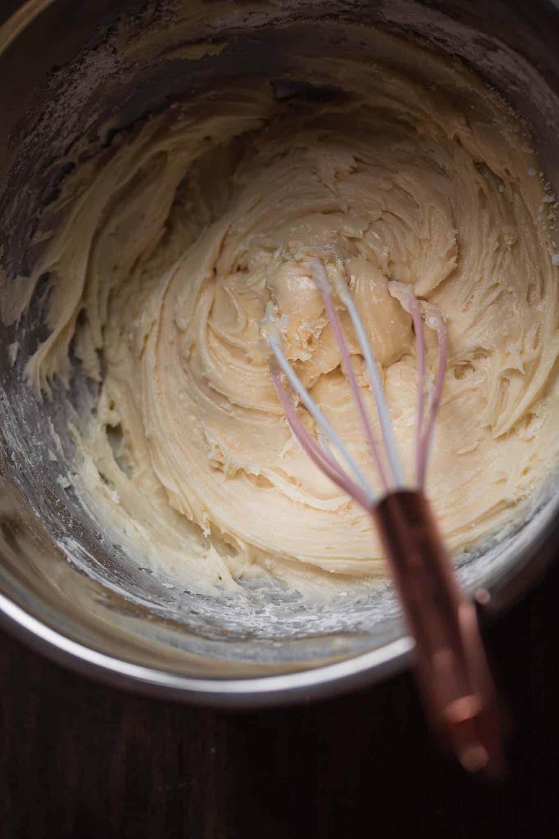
Seen from the camera, which is farther off, pixel [44, 5] or the copper whisk handle? Answer in JSON.
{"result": "pixel [44, 5]"}
So how much further back is pixel [523, 8] than the whisk at [405, 521], then? Give it in centimetres. Answer in JSON.
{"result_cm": 8.2}
Give me the depth of pixel [397, 522]. Give it in centimetres. Answer in JSON.
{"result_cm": 40.7}
Estimate the camera's range to pixel [428, 543]. Give it in centimetres. Answer in JSON.
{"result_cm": 39.7}
